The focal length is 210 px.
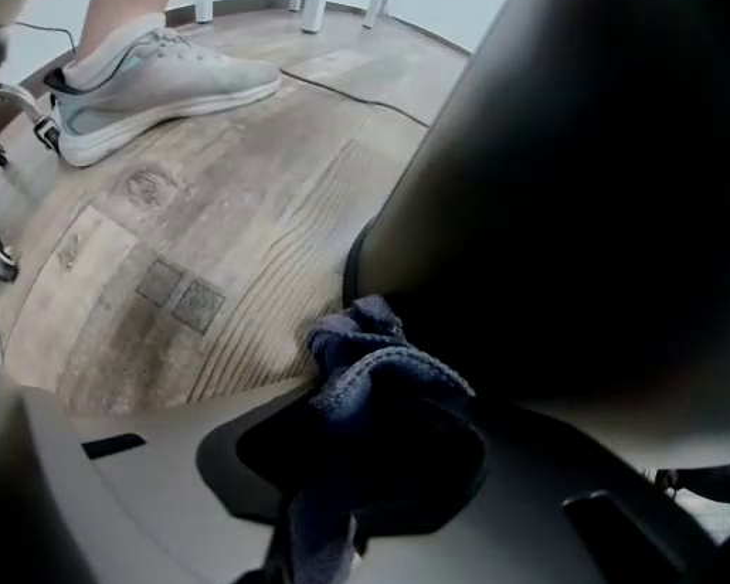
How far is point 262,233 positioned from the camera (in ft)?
0.508

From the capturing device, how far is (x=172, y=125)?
6.08 inches

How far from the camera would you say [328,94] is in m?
0.258

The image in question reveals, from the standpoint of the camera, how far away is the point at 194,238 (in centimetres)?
13.4

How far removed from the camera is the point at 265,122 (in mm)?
197

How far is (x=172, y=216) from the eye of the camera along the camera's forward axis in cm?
13.2

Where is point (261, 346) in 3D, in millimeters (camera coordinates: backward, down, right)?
(-130, 37, -67)

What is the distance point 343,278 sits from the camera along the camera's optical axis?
0.539ft

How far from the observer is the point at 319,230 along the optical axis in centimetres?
17.2

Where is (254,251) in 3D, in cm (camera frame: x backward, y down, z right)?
(-14.8, -3.0, -8.4)

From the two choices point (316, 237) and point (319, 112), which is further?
point (319, 112)

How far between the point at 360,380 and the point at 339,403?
0.012 m

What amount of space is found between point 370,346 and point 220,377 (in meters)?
0.098

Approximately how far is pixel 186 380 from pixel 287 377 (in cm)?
6.6

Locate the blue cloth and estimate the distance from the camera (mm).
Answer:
(382, 374), 91 mm

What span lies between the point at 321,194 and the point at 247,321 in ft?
0.424

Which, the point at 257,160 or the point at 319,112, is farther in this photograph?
the point at 319,112

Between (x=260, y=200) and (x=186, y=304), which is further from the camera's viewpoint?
(x=260, y=200)
